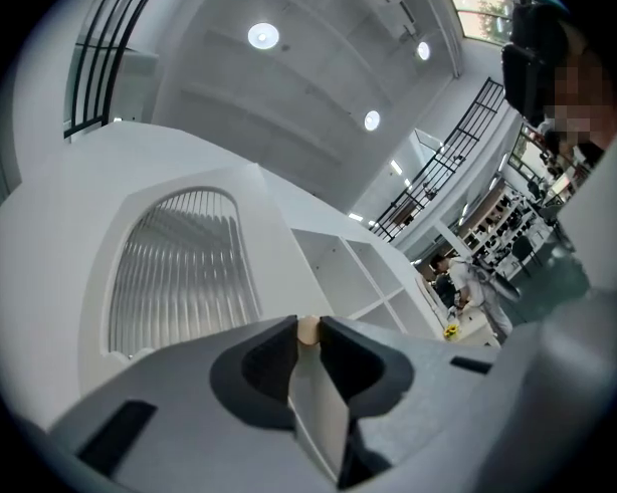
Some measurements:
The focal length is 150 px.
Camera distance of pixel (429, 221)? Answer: 3.48 m
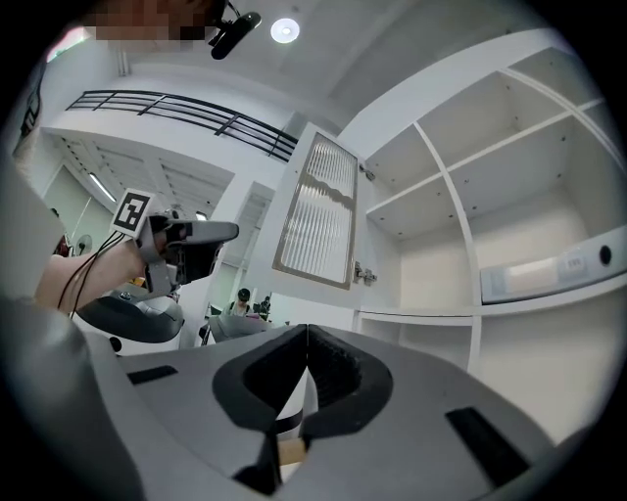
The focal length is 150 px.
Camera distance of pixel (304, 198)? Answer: 0.38 m
